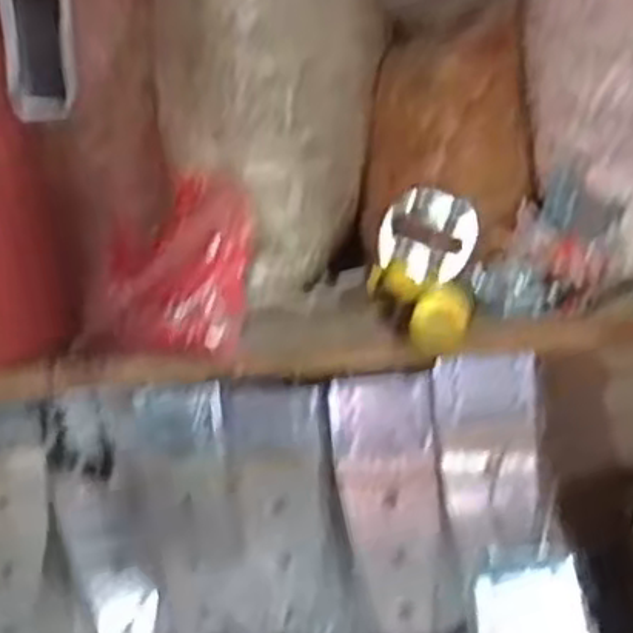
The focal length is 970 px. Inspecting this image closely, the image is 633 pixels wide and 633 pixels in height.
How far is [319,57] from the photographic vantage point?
53.9 centimetres

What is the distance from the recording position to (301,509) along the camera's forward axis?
1.881 ft

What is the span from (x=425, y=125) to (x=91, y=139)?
18.4 centimetres

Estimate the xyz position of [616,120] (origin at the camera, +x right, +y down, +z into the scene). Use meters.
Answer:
(0.158, -0.100, 0.520)

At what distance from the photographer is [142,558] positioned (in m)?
0.609

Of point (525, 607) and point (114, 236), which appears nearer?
point (525, 607)

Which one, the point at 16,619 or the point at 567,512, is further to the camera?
the point at 567,512

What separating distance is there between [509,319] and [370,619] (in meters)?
0.208

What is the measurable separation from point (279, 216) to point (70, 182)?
11.7 centimetres

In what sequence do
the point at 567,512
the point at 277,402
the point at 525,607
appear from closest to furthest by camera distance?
the point at 525,607 → the point at 277,402 → the point at 567,512

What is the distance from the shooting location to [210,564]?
1.918 ft

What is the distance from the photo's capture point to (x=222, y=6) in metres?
0.530

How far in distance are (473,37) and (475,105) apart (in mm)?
34

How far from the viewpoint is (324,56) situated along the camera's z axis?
53.9 centimetres

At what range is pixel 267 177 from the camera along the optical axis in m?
0.552

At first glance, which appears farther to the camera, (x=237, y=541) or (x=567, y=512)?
(x=567, y=512)

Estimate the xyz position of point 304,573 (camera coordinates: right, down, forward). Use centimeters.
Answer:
(-0.8, 15.7, 57.7)

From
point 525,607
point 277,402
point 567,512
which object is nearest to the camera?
point 525,607

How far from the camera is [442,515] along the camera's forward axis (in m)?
0.562

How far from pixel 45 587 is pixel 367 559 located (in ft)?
0.701

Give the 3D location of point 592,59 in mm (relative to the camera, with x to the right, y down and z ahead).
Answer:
(143, -130, 518)

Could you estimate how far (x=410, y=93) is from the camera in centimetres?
55.6

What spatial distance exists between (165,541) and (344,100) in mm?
278
